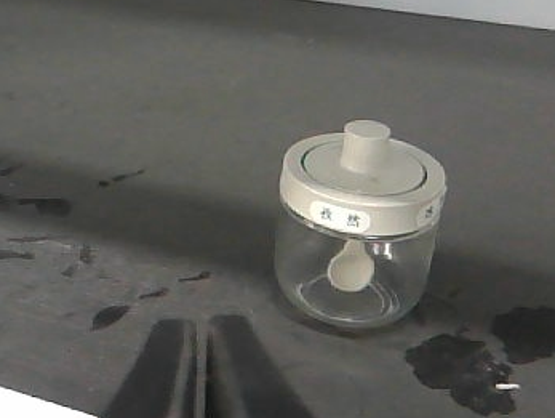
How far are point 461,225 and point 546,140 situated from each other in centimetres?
16.6

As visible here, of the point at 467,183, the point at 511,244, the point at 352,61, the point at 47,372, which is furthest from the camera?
the point at 352,61

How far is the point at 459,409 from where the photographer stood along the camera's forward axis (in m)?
0.377

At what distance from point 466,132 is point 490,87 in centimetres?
10.7

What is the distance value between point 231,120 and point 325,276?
26.3cm

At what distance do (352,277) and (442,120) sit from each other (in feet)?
0.990

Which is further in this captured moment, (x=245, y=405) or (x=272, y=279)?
(x=272, y=279)

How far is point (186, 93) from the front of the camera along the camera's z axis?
2.216 ft

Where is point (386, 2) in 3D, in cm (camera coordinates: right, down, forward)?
(12.6, -23.9, 92.1)

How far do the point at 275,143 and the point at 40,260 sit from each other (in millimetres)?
221

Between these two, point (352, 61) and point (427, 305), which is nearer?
point (427, 305)

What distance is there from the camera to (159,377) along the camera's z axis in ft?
0.314

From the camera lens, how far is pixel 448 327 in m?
0.429

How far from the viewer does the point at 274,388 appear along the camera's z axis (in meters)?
0.095

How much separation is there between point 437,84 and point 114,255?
1.277 feet

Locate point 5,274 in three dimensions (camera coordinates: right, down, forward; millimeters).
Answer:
(-152, 37, 432)

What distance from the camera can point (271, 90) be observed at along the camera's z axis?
27.34 inches

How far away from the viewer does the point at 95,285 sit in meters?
0.430

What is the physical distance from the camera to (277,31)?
0.833 m

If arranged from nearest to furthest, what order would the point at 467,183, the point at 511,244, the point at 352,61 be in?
the point at 511,244 < the point at 467,183 < the point at 352,61

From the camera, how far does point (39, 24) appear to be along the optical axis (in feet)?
2.666

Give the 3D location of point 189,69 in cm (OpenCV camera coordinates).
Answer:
(-8.1, -12.9, 72.4)

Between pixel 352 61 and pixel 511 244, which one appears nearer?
pixel 511 244
